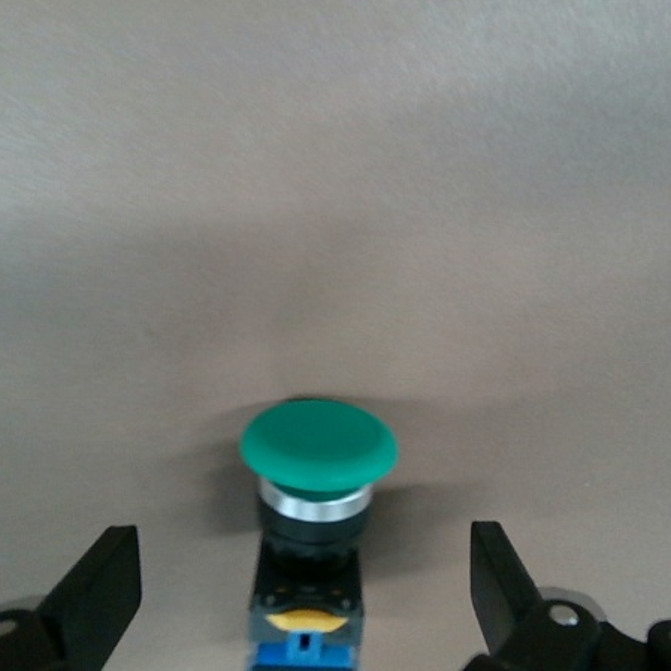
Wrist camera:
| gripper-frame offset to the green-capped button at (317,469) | Right by 4 millimeters, up by 30 millimeters and back by 28 millimeters |
